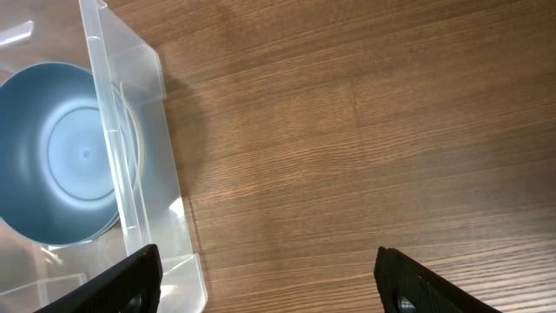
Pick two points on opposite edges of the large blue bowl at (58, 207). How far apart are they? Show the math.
True span ≈ 20.3 cm
Edge pixels: (32, 66), (65, 244)
Apparent span = √((65 − 32)² + (244 − 66)²) = 181 px
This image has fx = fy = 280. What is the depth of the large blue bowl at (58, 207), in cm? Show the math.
Distance = focal length × true span ÷ apparent span = 280 × 20.3 ÷ 181 = 31.4 cm
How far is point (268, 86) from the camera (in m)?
0.346
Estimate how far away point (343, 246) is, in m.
0.328
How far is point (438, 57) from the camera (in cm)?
31.7
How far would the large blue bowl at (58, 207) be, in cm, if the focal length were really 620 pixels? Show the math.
Distance = focal length × true span ÷ apparent span = 620 × 20.3 ÷ 181 = 69.5 cm
